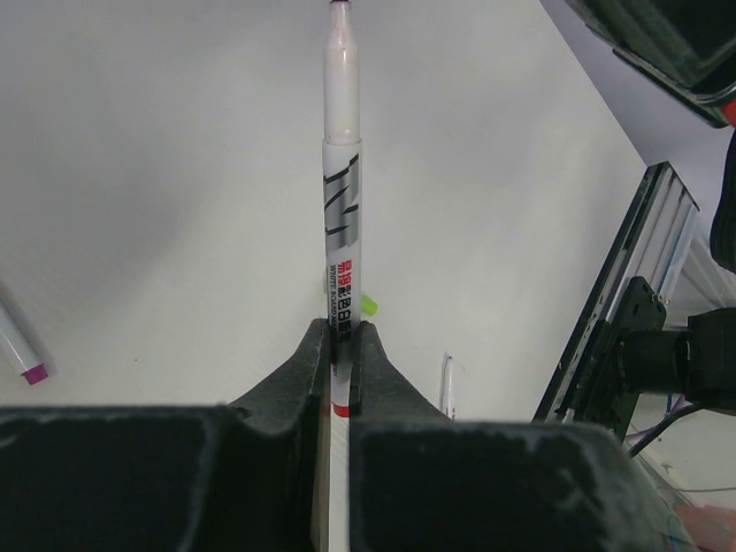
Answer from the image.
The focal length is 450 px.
Query: What's the depth to the point at (698, 32) in mm? A rough figure will do.
Result: 79 millimeters
Query: What's the depth of the point at (652, 343) in this frame in mm? A rough figure will do.
Result: 440 millimeters
Query: How much further from the lens than the point at (27, 192) is the point at (294, 98) in mm? A rough figure will do.
Result: 89 millimeters
Query: what depth is the point at (545, 132) at
Measure in mm. A rough figure will do.
Result: 474 millimeters
